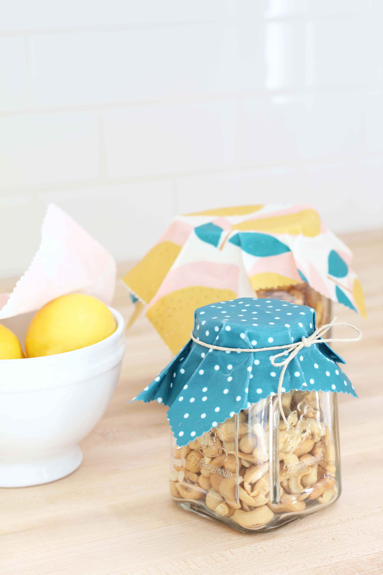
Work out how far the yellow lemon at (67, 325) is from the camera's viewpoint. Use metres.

Approx. 0.618 metres.

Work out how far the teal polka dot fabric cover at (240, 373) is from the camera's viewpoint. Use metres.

Approx. 0.559 metres.

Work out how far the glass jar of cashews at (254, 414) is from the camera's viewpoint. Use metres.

Approx. 0.568 metres.

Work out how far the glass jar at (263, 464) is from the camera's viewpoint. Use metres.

Approx. 0.569 metres.

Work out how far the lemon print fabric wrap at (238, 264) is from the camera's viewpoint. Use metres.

Approx. 0.733 metres.

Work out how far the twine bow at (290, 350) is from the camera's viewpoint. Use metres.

Approx. 0.563 metres.

